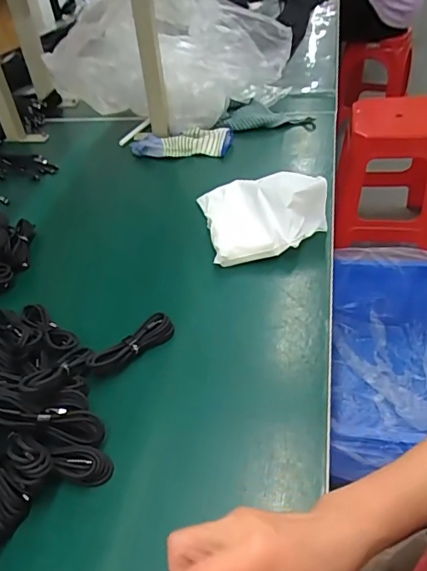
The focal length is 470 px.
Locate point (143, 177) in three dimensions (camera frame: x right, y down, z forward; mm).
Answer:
(-127, -192, 857)

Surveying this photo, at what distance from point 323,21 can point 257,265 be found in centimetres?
98.8

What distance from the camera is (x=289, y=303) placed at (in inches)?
23.20

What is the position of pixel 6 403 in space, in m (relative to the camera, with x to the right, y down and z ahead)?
(-0.199, 0.113, 0.432)

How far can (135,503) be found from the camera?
1.395 feet

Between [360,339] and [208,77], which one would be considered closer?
[208,77]

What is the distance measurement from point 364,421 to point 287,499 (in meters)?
0.979

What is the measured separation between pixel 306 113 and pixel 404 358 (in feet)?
2.731

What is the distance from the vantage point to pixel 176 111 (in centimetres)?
91.4

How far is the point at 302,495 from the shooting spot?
40.0cm

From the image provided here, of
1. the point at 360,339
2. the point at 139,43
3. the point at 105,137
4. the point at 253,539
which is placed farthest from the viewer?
the point at 360,339

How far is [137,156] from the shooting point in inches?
35.46

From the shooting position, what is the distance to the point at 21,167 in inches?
36.12

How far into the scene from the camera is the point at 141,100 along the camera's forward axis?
2.980ft

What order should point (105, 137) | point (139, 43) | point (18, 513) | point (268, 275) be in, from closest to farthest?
point (18, 513), point (268, 275), point (139, 43), point (105, 137)

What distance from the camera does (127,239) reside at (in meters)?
0.711

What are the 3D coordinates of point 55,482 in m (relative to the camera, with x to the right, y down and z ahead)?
(-0.153, 0.190, 0.433)

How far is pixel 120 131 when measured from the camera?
1025 millimetres

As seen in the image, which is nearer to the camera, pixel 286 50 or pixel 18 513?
pixel 18 513

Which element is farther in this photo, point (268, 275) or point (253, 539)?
point (268, 275)

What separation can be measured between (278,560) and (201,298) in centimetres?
37.4

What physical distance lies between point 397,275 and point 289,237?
37.76 inches

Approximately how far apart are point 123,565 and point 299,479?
17.2cm
